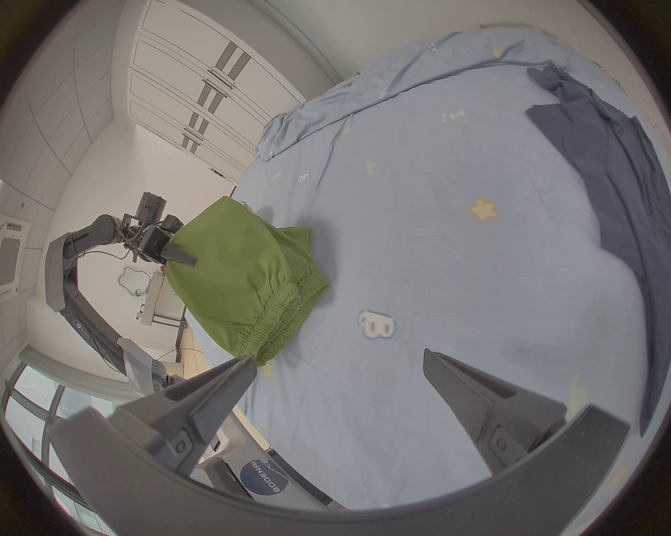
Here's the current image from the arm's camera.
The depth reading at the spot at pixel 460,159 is 21.6 centimeters.
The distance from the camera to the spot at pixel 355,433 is 17.4 centimeters.
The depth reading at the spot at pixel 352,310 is 24.5 centimeters.
